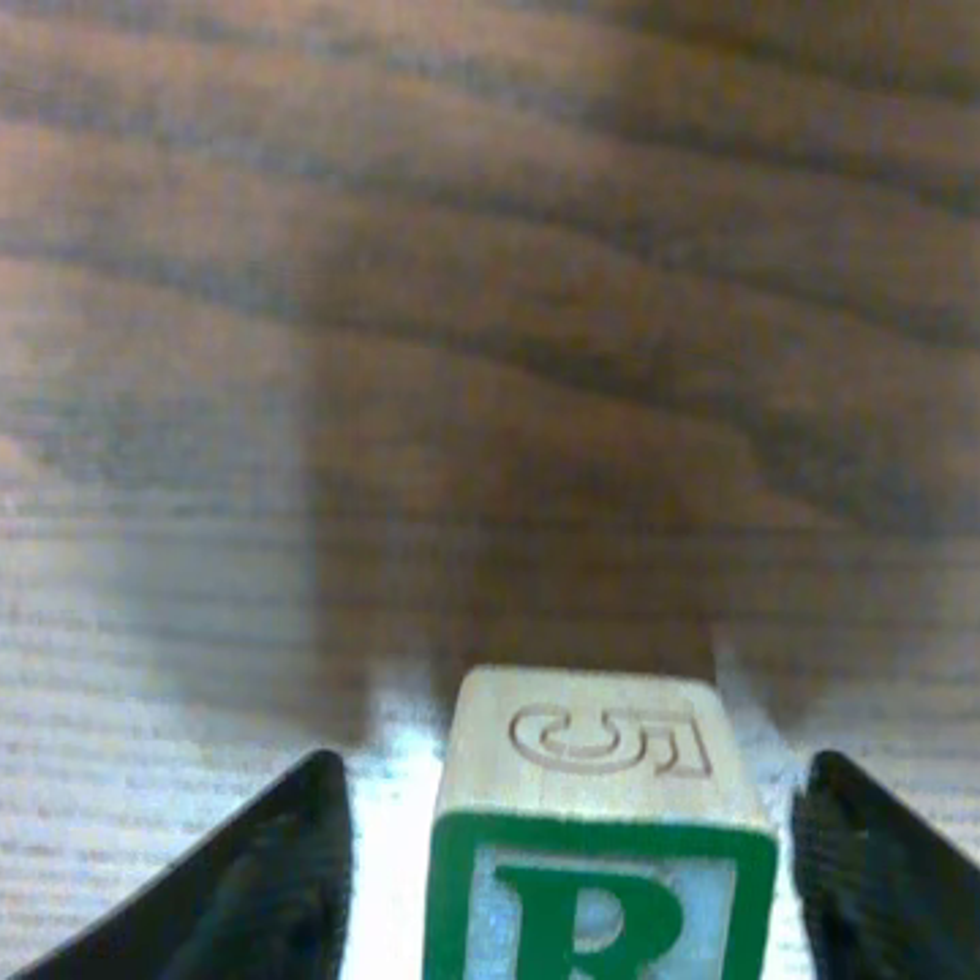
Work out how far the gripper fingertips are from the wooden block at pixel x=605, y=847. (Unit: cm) Roughly 2.1 centimetres.
